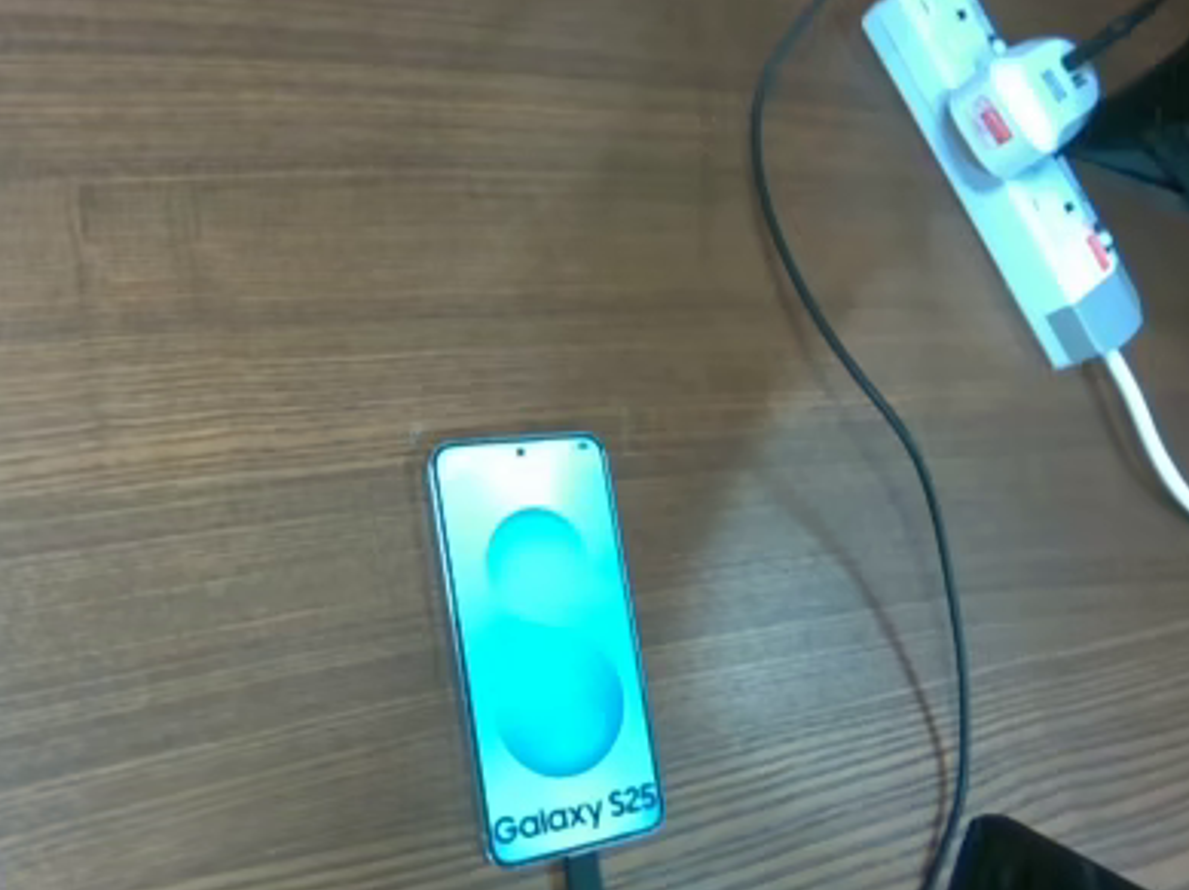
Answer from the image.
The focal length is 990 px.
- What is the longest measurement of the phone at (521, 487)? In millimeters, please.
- 143mm
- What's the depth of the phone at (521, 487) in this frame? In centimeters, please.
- 35cm
